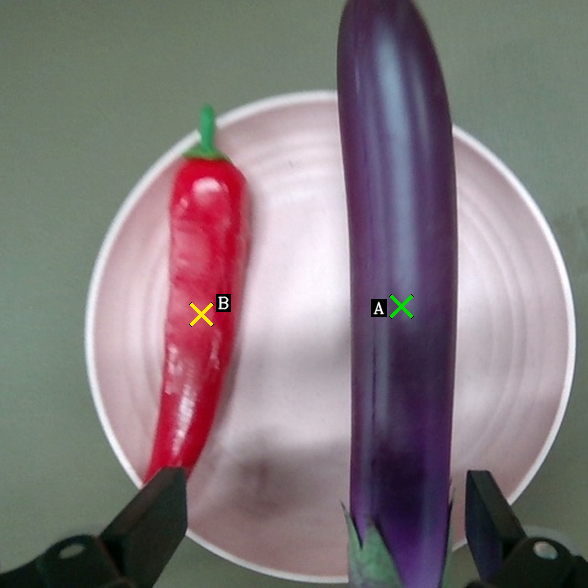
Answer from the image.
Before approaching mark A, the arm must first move 25 mm right and 60 mm up.
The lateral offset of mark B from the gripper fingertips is 53 mm left.
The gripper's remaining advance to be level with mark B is 34 mm.
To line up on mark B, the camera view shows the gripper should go up.
